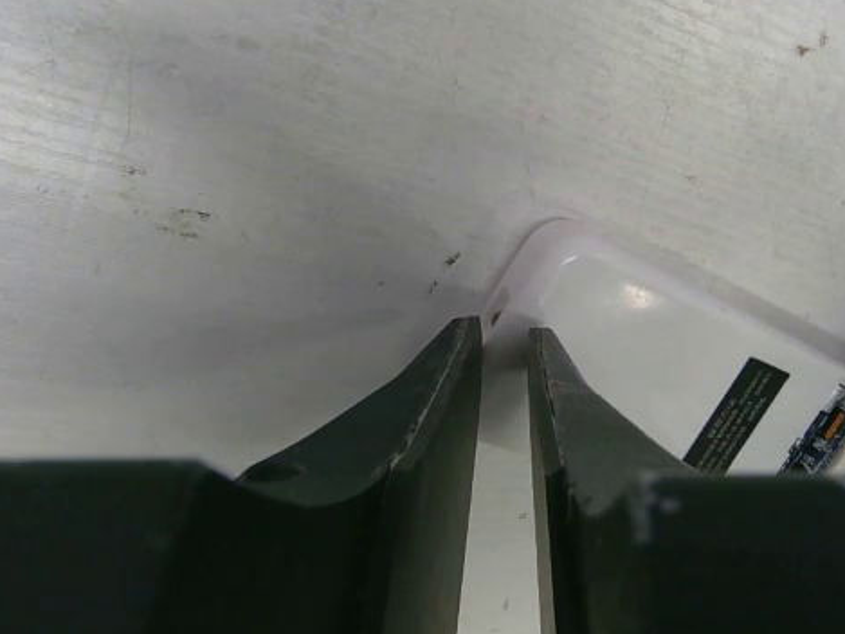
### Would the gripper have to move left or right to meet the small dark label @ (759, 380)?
Right.

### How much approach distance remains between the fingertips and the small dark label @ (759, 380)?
10 mm.

